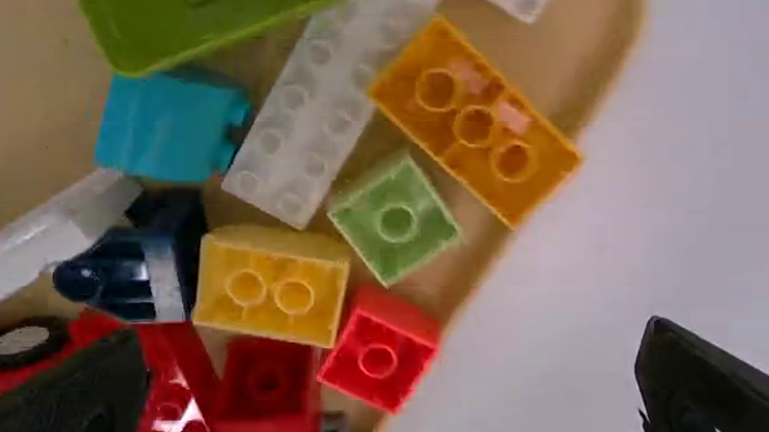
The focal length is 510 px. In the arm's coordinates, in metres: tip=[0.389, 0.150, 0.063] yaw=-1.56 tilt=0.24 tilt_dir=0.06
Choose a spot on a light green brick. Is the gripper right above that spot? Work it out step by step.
Light green brick: pixel (395, 219)
Where the gripper would land: (393, 228)
Error right in the image: about 0.001 m
Error up in the image: about 0.003 m
Image right, in the arm's axes = (cos(yaw), sin(yaw)) = (cos(-1.56), sin(-1.56)) = (0.011, -1.000)
Image up, in the arm's axes = (-sin(yaw), cos(yaw)) = (1.000, 0.011)
Move = error right * image right + error up * image up = 0.001 * (0.011, -1.000) + 0.003 * (1.000, 0.011) = (0.003, -0.001) m
Target = tip + move = (0.389, 0.150) + (0.003, -0.001) = (0.392, 0.149) m
Distance to move = sqrt(0.003^2 + (-0.001)^2) = 0.003 m
Lined up (within 0.02 m)? 0.003 < 0.02, so yes
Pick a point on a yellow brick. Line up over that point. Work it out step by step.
Yellow brick: pixel (272, 285)
Where the gripper would land: (393, 228)
Error right in the image: about -0.040 m
Error up in the image: about -0.020 m
Image right, in the arm's axes = (cos(yaw), sin(yaw)) = (cos(-1.56), sin(-1.56)) = (0.011, -1.000)
Image up, in the arm's axes = (-sin(yaw), cos(yaw)) = (1.000, 0.011)
Move = error right * image right + error up * image up = -0.040 * (0.011, -1.000) + (-0.020) * (1.000, 0.011) = (-0.020, 0.040) m
Target = tip + move = (0.389, 0.150) + (-0.020, 0.040) = (0.369, 0.190) m
Distance to move = sqrt((-0.020)^2 + 0.040^2) = 0.045 m
Already lined up (within 0.02 m)? 0.045 >= 0.02, so no
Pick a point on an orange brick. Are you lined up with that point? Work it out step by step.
Orange brick: pixel (476, 124)
Where the gripper would land: (393, 228)
Error right in the image: about 0.026 m
Error up in the image: about 0.034 m
Image right, in the arm's axes = (cos(yaw), sin(yaw)) = (cos(-1.56), sin(-1.56)) = (0.011, -1.000)
Image up, in the arm's axes = (-sin(yaw), cos(yaw)) = (1.000, 0.011)
Move = error right * image right + error up * image up = 0.026 * (0.011, -1.000) + 0.034 * (1.000, 0.011) = (0.034, -0.026) m
Target = tip + move = (0.389, 0.150) + (0.034, -0.026) = (0.423, 0.124) m
Distance to move = sqrt(0.034^2 + (-0.026)^2) = 0.043 m
Lined up (within 0.02 m)? 0.043 >= 0.02, so no
